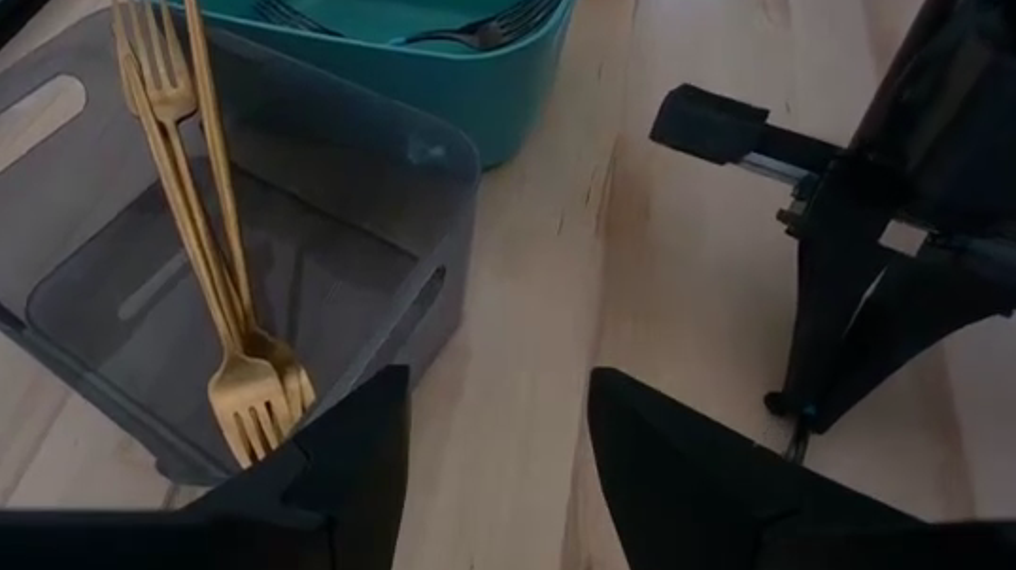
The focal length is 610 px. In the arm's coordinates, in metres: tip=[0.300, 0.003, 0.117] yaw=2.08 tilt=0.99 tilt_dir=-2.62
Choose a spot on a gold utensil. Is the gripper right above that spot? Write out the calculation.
Gold utensil: pixel (250, 404)
Where the gripper would land: (496, 561)
Error right in the image ~ -0.078 m
Error up in the image ~ 0.038 m
Image right, in the arm's axes = (cos(yaw), sin(yaw)) = (cos(2.08), sin(2.08)) = (-0.487, 0.873)
Image up, in the arm's axes = (-sin(yaw), cos(yaw)) = (-0.873, -0.487)
Move = error right * image right + error up * image up = -0.078 * (-0.487, 0.873) + 0.038 * (-0.873, -0.487) = (0.005, -0.087) m
Goal = tip + move = (0.300, 0.003) + (0.005, -0.087) = (0.305, -0.084) m
Length of the move = sqrt(0.005**2 + (-0.087)**2) = 0.087 m
Lined up (within 0.02 m)? 0.087 >= 0.02, so no
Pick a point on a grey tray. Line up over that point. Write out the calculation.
Grey tray: pixel (44, 240)
Where the gripper would land: (496, 561)
Error right in the image ~ -0.195 m
Error up in the image ~ 0.131 m
Image right, in the arm's axes = (cos(yaw), sin(yaw)) = (cos(2.08), sin(2.08)) = (-0.487, 0.873)
Image up, in the arm's axes = (-sin(yaw), cos(yaw)) = (-0.873, -0.487)
Move = error right * image right + error up * image up = -0.195 * (-0.487, 0.873) + 0.131 * (-0.873, -0.487) = (-0.019, -0.234) m
Goal = tip + move = (0.300, 0.003) + (-0.019, -0.234) = (0.281, -0.231) m
Length of the move = sqrt((-0.019)**2 + (-0.234)**2) = 0.235 m
Lined up before the move (within 0.02 m)? 0.235 >= 0.02, so no
